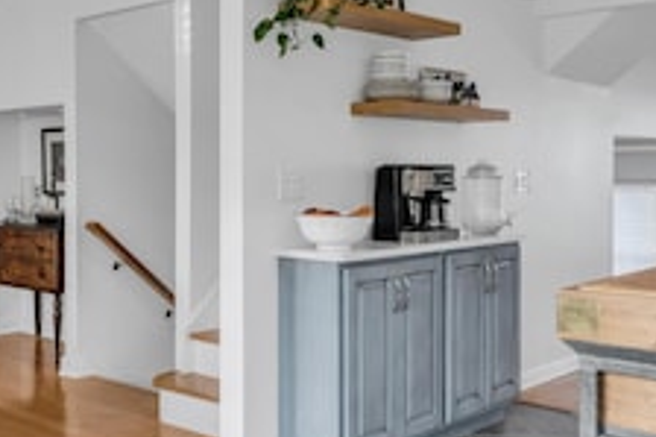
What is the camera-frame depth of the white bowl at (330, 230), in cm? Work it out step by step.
Edge pixels: (297, 224), (371, 224)
Physical span across the line of sight ≈ 27.7 cm
Span in the image = 371 - 297 = 74 px
Focal length ≈ 880 px
Depth = focal length · physical span / span in the image = 880 · 27.7 / 74 = 329.4 cm
